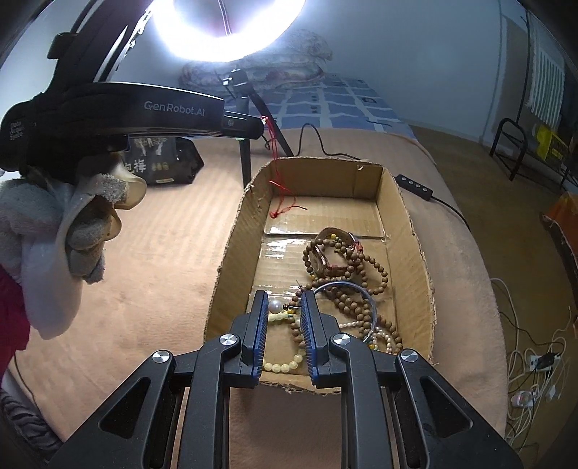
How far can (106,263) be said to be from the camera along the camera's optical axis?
0.280 metres

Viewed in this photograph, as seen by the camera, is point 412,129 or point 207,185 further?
point 412,129

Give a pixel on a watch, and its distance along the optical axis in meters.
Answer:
(329,260), 0.221 meters

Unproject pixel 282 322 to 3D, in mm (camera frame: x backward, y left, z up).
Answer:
(-204, 1, -80)

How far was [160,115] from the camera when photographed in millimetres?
69

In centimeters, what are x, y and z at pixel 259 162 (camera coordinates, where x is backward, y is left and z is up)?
(-41.3, 4.9, 15.1)

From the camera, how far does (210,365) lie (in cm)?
6.2

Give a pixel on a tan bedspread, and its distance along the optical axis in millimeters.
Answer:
[152, 274], 260 millimeters

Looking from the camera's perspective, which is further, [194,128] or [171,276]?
[171,276]

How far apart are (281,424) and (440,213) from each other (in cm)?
35.2

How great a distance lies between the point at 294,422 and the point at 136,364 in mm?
180

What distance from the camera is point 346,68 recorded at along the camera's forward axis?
1.097m

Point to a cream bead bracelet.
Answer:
(282, 366)

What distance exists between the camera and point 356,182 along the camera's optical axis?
29.1cm

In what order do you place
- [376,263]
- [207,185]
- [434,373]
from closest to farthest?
[434,373] → [376,263] → [207,185]

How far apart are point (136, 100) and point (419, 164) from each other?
0.483 metres

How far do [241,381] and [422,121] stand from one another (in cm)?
184.6

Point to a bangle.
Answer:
(361, 299)

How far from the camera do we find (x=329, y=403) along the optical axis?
0.509ft

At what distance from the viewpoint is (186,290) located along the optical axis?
9.50 inches

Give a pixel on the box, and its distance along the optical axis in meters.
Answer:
[231, 260], 0.201 meters

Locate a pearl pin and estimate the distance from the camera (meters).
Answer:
(276, 307), 0.214 meters

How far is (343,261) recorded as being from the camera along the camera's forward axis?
0.719 ft
